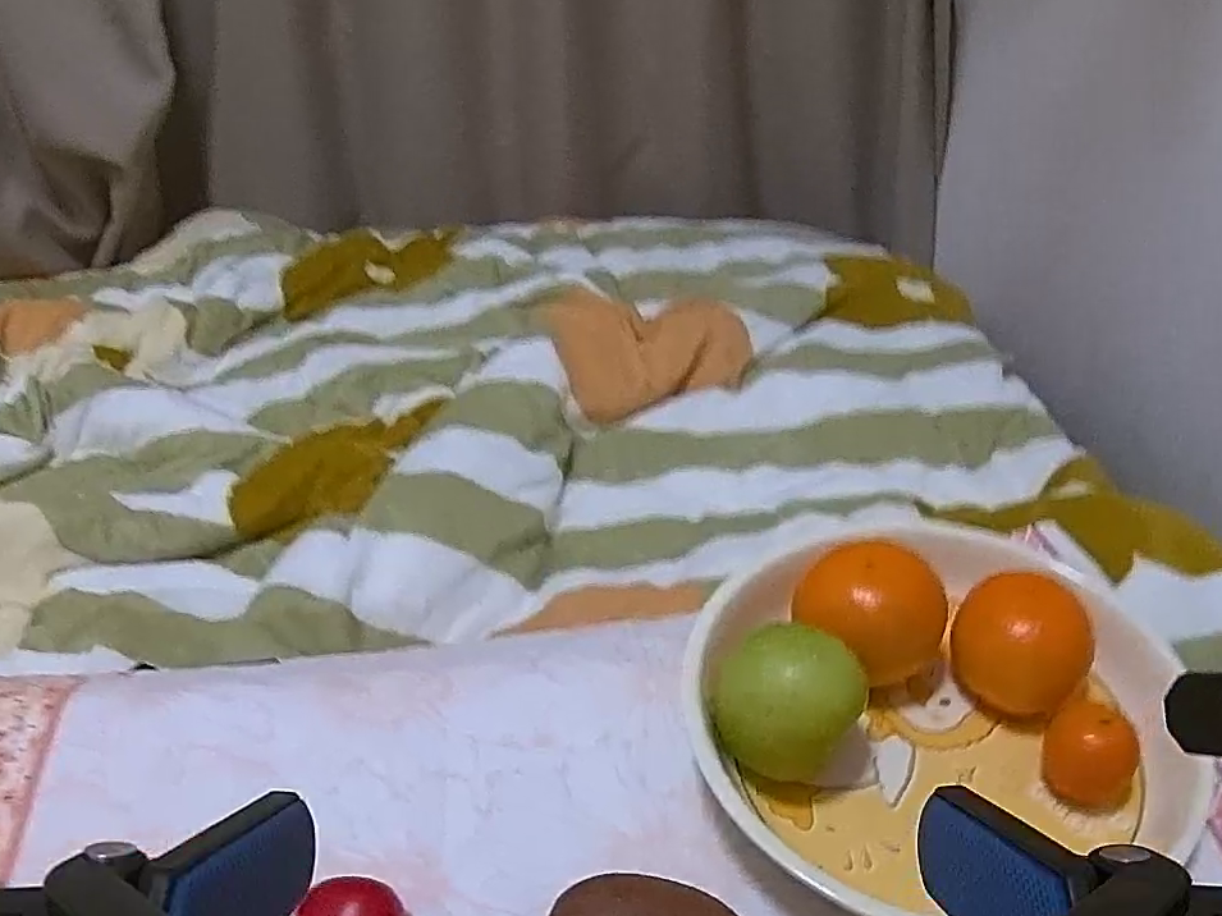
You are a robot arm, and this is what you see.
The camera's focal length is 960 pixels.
Is the green fruit at x=792, y=687 narrower than 9.7 cm or not? Write 1 for yes and 0 for no. -> 1
Which way, right or left, should the small orange at x=870, y=595 be shifted to be centred horizontally in the image? -> Left
